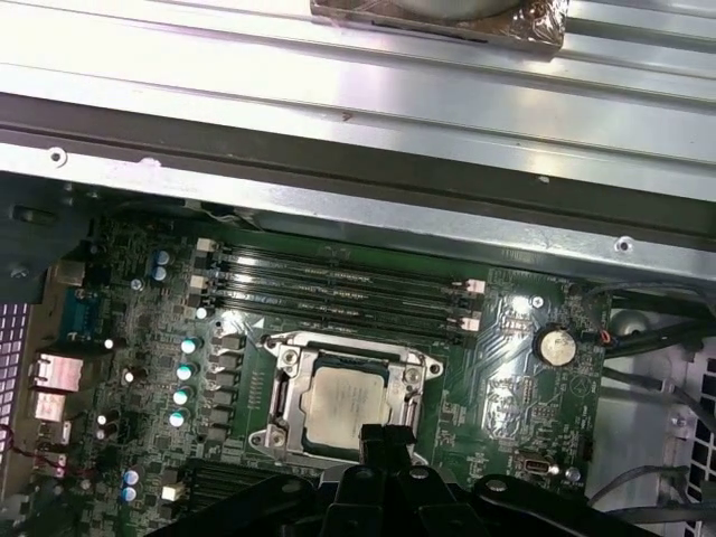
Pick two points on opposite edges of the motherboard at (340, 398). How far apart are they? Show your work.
Actual span: about 30.1 cm
Edge pixels: (47, 368), (593, 424)
Span in the image = sqrt((593 - 47)^2 + (424 - 368)^2) = 549 px
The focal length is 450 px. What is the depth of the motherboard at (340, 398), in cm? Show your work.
Depth = focal length * actual span / span in the image = 450 * 30.1 / 549 = 24.7 cm
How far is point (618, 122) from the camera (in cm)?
28.0
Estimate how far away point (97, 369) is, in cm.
24.3
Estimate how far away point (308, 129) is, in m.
0.289
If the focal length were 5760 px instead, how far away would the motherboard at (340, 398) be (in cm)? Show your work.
Depth = focal length * actual span / span in the image = 5760 * 30.1 / 549 = 315.8 cm
